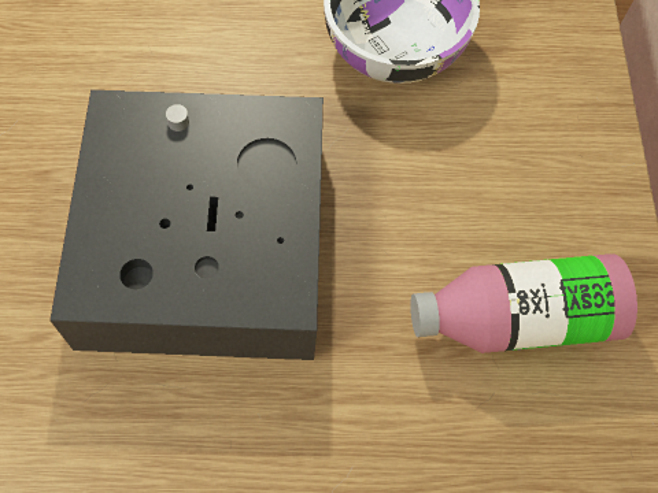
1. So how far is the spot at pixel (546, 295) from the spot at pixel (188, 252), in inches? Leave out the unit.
9.3
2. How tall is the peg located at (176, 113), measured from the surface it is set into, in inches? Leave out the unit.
0.4
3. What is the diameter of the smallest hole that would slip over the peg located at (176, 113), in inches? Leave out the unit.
0.6
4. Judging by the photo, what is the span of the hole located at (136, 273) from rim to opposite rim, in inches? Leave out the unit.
0.9
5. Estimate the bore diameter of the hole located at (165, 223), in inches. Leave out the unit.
0.3
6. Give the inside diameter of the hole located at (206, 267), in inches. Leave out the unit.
0.6
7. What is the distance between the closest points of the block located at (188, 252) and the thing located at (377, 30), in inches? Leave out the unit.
2.0
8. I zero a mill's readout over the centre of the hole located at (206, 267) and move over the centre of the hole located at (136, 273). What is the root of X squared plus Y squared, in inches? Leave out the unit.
1.8
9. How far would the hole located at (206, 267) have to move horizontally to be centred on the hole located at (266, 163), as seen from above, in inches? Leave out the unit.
3.5
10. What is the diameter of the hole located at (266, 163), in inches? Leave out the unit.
1.7
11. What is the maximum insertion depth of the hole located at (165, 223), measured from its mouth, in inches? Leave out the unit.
0.4
